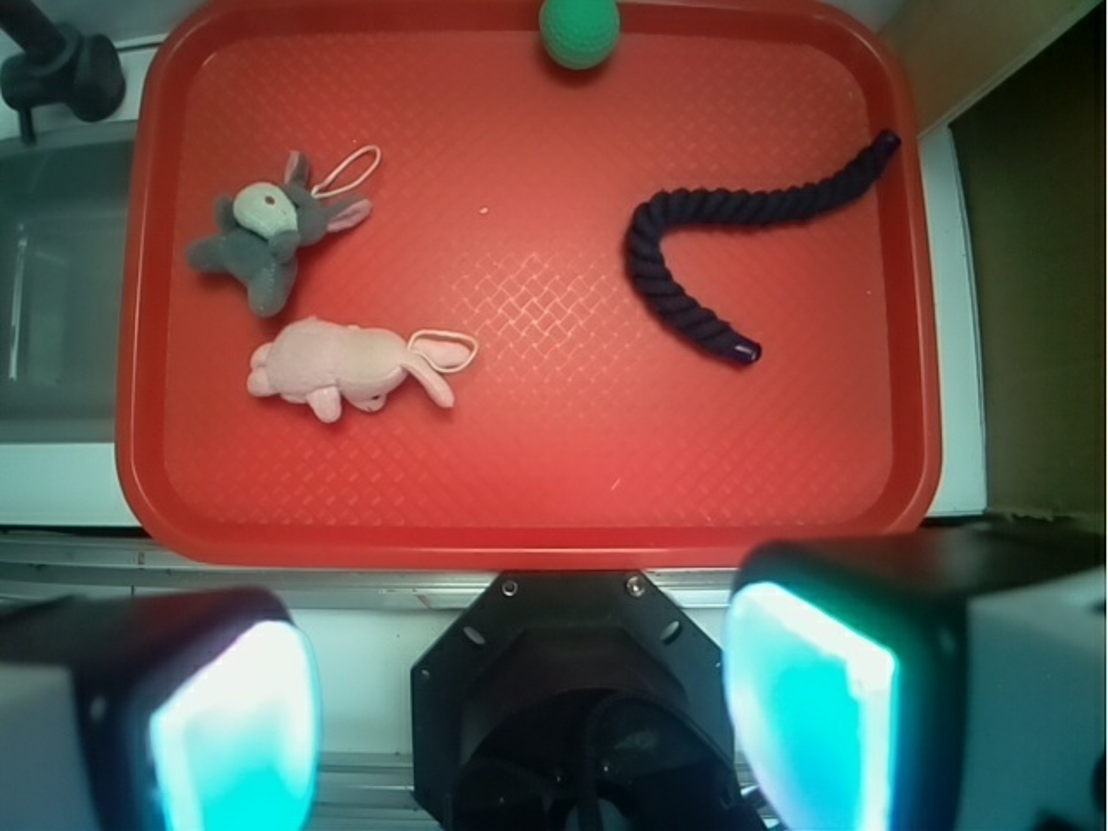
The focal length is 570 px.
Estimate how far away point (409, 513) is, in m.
0.28
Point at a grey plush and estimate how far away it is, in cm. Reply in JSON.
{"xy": [262, 234], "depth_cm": 25.0}
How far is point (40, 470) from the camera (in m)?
0.28
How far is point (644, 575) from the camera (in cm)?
27.2
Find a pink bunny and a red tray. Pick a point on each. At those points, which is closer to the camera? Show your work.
Pink bunny: at (340, 366), depth ≈ 24.9 cm
Red tray: at (901, 262), depth ≈ 29.0 cm
Comparison: 24.9 < 29.0
Answer: pink bunny
